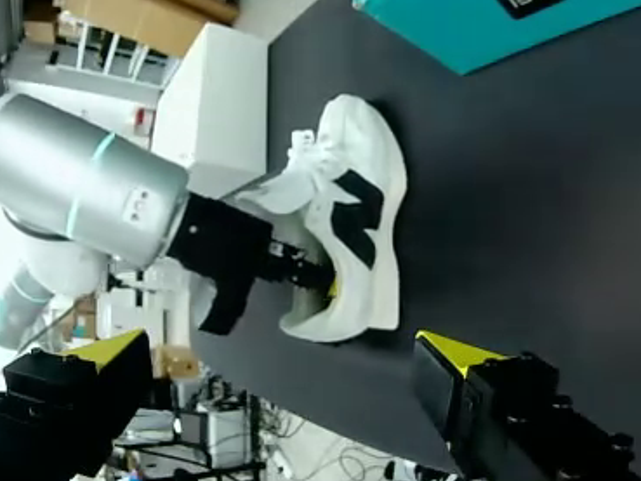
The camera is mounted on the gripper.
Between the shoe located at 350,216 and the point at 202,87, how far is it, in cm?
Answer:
39.9 centimetres
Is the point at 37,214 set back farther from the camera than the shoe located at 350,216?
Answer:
no
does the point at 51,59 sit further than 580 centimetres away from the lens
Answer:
no
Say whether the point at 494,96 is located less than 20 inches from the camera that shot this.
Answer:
yes
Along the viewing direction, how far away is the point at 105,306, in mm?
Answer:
3601 millimetres
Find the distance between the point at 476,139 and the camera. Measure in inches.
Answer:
13.1 inches
